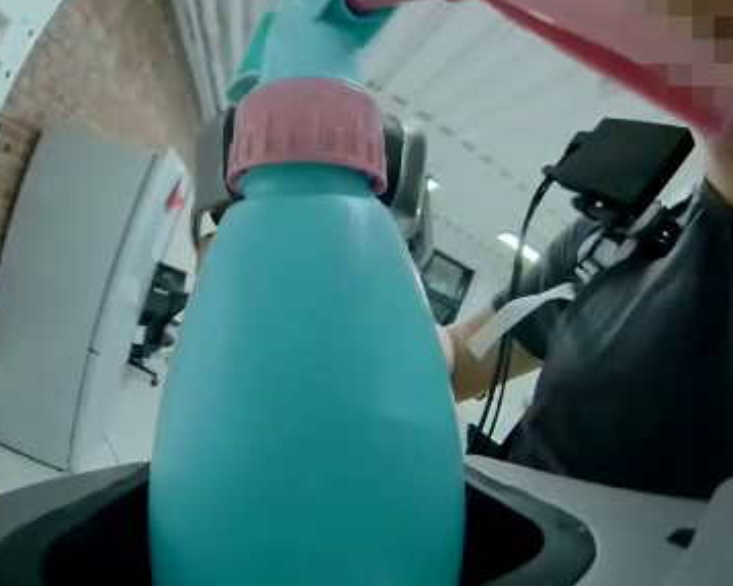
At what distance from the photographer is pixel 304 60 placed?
0.083 m

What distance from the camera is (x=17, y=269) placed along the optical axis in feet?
2.391

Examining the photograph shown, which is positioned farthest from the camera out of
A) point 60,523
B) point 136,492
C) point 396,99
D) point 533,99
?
point 396,99

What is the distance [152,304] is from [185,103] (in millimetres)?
1838

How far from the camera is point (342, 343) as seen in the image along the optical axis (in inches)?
2.59

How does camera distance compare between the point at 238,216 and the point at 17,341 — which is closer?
the point at 238,216

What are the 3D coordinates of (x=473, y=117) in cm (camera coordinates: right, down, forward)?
(86.2, -132.7, 224.4)

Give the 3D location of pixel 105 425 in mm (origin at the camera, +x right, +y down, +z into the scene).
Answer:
(-1408, 741, 1233)

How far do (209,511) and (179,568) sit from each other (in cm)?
2.2

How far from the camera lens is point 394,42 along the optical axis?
1753 mm

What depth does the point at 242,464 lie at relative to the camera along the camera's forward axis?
2.16 inches

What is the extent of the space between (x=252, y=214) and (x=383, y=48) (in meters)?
2.403

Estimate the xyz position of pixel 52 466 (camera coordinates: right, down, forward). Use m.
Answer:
(-1.383, 0.802, 0.827)

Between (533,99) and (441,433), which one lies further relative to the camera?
(533,99)

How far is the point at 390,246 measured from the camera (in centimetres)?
8.2

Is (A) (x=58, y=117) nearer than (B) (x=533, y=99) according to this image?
Yes

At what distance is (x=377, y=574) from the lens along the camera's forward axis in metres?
0.053

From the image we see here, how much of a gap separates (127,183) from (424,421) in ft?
4.162

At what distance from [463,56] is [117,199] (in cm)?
205.5

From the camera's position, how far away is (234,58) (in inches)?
66.46

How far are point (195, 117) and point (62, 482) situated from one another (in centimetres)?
349.2

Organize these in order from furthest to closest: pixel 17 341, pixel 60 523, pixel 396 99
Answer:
pixel 396 99
pixel 17 341
pixel 60 523

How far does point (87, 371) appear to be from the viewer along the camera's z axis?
0.888 metres
